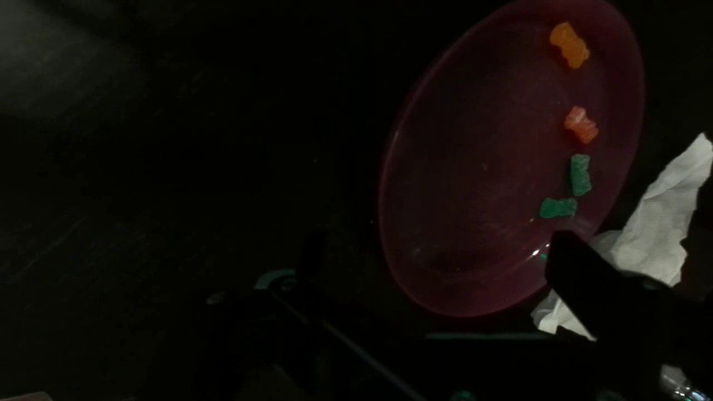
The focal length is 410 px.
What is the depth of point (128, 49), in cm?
14.0
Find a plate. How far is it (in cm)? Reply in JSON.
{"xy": [473, 166], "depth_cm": 22.9}
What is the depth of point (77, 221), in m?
0.153
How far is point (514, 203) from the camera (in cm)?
25.6
